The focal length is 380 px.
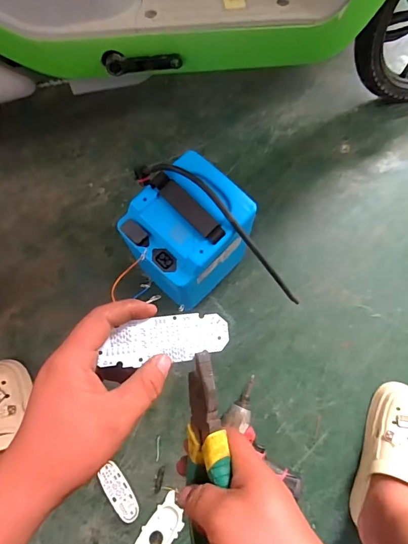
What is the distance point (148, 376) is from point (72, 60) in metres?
0.603

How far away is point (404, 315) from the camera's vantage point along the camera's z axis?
82.0 centimetres

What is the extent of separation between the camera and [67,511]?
71.3cm

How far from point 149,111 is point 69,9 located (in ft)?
1.125

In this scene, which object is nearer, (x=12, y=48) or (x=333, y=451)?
(x=12, y=48)

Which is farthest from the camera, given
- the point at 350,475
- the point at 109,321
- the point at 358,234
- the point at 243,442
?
the point at 358,234

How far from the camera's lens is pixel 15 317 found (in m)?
0.809

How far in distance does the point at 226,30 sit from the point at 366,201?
48.1cm

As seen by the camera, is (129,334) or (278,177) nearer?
(129,334)

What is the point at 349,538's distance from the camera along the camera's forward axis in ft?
2.345

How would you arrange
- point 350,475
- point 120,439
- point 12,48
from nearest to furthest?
point 120,439 → point 12,48 → point 350,475

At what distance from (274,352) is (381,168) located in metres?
0.497

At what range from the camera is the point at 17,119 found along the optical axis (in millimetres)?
937

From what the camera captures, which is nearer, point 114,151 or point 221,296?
point 221,296

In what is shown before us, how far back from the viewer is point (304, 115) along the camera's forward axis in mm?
934

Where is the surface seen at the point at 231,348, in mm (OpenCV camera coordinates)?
(59, 165, 824)

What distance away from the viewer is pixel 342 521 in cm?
72.3

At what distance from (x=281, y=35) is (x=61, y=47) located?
36.2 centimetres

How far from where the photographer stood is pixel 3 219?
2.824 feet

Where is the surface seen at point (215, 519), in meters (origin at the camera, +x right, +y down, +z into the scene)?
(0.008, 0.164, 0.254)

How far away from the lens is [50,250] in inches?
33.56

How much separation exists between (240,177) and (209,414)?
687mm

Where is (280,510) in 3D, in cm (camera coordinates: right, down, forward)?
(5.0, 15.6, 25.1)
